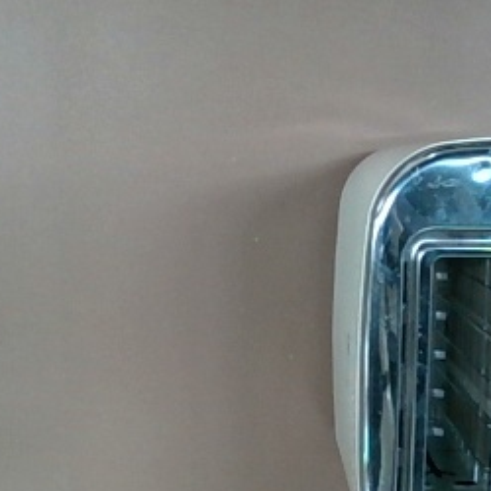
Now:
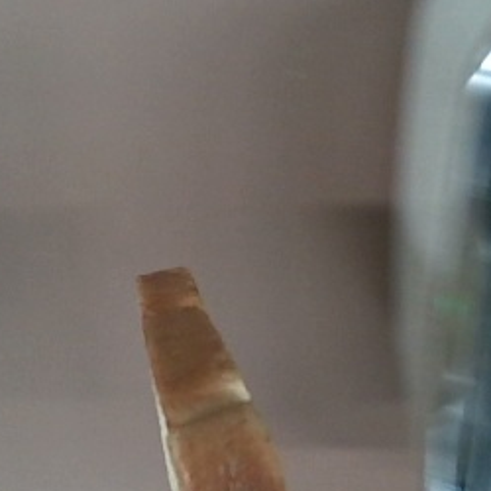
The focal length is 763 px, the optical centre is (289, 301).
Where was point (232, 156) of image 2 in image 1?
[212, 298]
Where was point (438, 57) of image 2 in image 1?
[355, 218]
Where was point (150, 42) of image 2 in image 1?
[157, 217]
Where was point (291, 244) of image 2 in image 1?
[254, 365]
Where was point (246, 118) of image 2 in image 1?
[223, 271]
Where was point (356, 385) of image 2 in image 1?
[305, 482]
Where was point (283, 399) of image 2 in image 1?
out of view
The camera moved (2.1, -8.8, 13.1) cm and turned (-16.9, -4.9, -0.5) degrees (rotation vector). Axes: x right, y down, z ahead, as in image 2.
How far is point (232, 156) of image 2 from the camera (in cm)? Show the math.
In image 1: (212, 298)
Lens distortion: small
Without the rotation = (212, 298) rotated by (16.9, 4.9, 0.5) degrees = (277, 66)
Disparity in y = 66 − 156 = -90 px
Pixels from centre = 66 − 301 = -235 px
Depth = (focal length × move down − pixels from centre × move ahead) / disparity = (763 × (-8.8) − (-235) × 13.1) / (-90) = (-6714.4 − (-3078.5)) / (-90) = -3635.9 / (-90) = 40.4 cm
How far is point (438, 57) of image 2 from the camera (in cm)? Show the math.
In image 1: (355, 218)
Lens distortion: small
Without the rotation = (355, 218) rotated by (16.9, 4.9, 0.5) degrees = (432, -26)
Disparity in y = -26 − 57 = -83 px
Pixels from centre = -26 − 301 = -327 px
Depth = (focal length × move down − pixels from centre × move ahead) / disparity = (763 × (-8.8) − (-327) × 13.1) / (-83) = (-6714.4 − (-4283.7)) / (-83) = -2430.7 / (-83) = 29.3 cm
